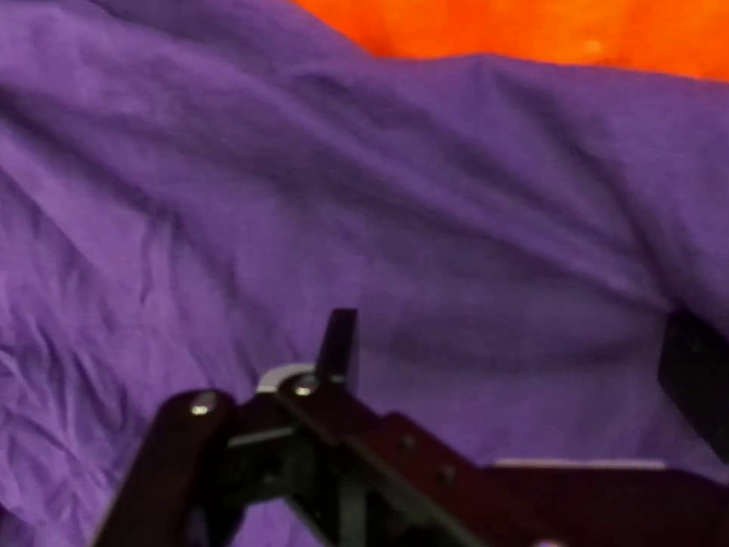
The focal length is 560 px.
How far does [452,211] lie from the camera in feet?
0.51

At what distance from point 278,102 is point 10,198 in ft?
0.36

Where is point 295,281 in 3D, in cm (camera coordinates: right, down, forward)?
(-2.2, 0.3, 18.0)

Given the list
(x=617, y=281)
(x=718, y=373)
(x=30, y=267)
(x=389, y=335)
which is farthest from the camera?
(x=30, y=267)

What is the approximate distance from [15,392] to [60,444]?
0.03 m

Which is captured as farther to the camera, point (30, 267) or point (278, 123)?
point (30, 267)

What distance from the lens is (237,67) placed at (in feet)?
0.54

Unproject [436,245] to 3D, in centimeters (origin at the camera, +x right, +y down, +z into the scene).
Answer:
(2.2, -0.8, 16.5)

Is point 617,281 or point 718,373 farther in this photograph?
point 617,281

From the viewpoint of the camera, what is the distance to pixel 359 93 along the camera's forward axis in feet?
0.51

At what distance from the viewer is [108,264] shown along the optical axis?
0.20 m

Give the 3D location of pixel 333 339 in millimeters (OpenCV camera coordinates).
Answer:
(-7, 16, 134)

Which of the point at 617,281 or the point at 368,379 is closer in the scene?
the point at 617,281

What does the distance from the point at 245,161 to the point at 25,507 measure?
16.9cm

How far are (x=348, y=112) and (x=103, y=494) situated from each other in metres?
0.17

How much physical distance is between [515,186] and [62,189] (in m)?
0.15

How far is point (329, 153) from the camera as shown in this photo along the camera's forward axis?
163 millimetres

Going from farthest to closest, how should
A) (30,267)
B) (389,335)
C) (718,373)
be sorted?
(30,267)
(389,335)
(718,373)

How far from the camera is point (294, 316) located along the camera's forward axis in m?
0.18

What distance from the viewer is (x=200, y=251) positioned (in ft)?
0.61

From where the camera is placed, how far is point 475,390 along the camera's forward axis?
16.9 centimetres

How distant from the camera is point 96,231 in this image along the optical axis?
0.633ft
